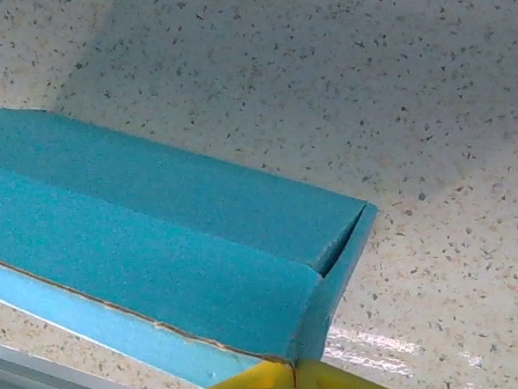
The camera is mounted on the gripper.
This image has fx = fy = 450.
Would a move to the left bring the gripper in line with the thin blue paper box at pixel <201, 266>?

Yes

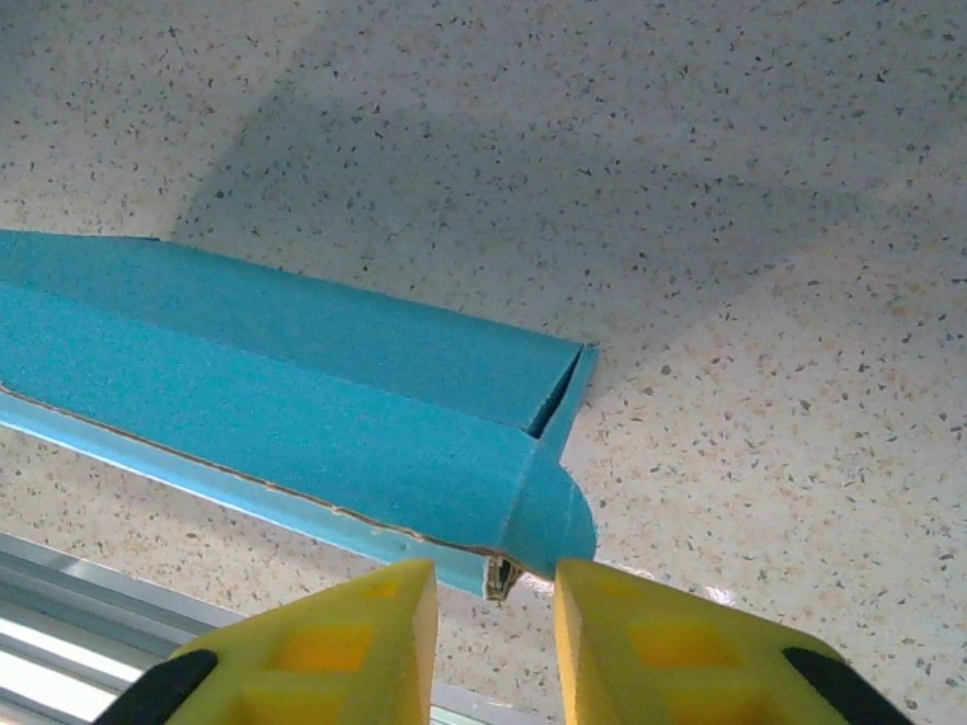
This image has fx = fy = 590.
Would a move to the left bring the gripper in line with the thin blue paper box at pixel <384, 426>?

Yes

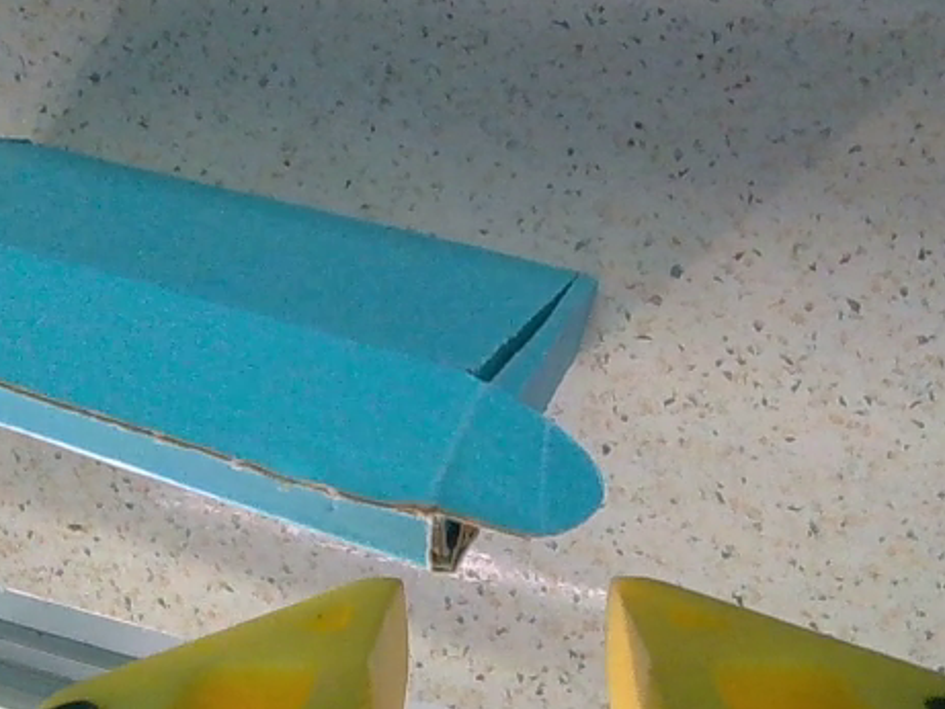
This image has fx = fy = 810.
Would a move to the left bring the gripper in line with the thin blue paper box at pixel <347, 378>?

Yes

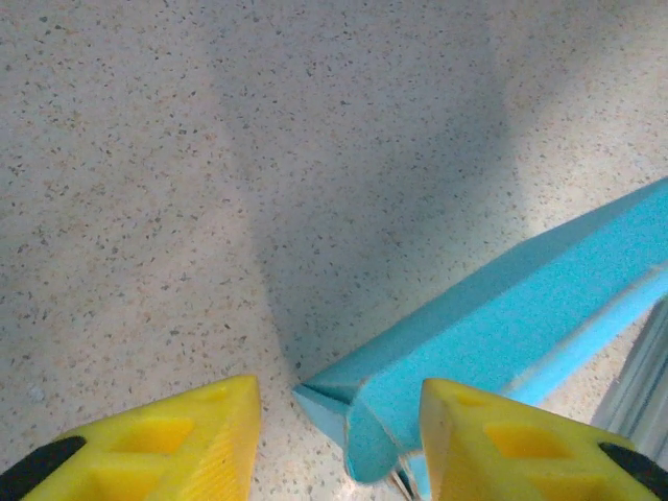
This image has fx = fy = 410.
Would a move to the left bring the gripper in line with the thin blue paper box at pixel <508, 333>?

No

